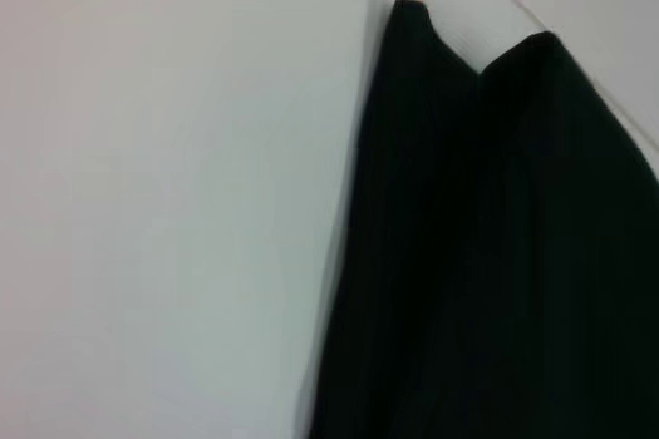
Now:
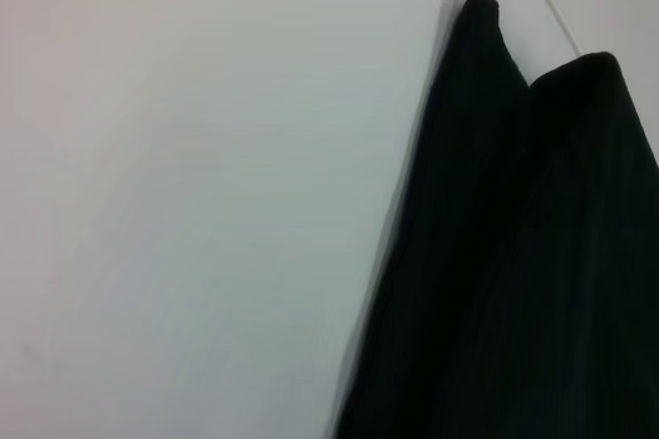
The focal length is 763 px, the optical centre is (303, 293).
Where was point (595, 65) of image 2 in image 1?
[539, 48]
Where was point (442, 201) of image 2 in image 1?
[389, 218]
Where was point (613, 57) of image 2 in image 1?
[557, 38]
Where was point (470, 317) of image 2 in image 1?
[424, 337]
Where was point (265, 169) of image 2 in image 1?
[186, 232]
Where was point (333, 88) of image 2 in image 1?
[253, 132]
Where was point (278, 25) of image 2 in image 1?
[182, 85]
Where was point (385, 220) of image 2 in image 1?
[330, 250]
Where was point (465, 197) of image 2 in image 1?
[415, 209]
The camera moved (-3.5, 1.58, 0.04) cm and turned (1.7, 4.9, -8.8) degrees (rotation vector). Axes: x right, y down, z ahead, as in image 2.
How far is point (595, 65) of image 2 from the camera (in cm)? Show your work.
In image 1: (539, 48)
Lens distortion: small
Corrected for the turn = (539, 48) rotated by (-1.7, -4.9, 8.8) degrees = (499, 111)
Parallax in x = 499 - 595 = -96 px
Pixels from centre = 499 - 303 = 196 px
Depth = (focal length * move right - pixels from centre * move ahead) / parallax = (763 * (-3.5) - 196 * 0.04) / (-96) = (-2670.5 - 7.84) / (-96) = -2678.34 / (-96) = 27.9 cm
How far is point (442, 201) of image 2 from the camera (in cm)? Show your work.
In image 1: (389, 218)
Lens distortion: small
Corrected for the turn = (389, 218) rotated by (-1.7, -4.9, 8.8) degrees = (332, 250)
Parallax in x = 332 - 442 = -110 px
Pixels from centre = 332 - 303 = 29 px
Depth = (focal length * move right - pixels from centre * move ahead) / parallax = (763 * (-3.5) - 29 * 0.04) / (-110) = (-2670.5 - 1.16) / (-110) = -2671.66 / (-110) = 24.3 cm
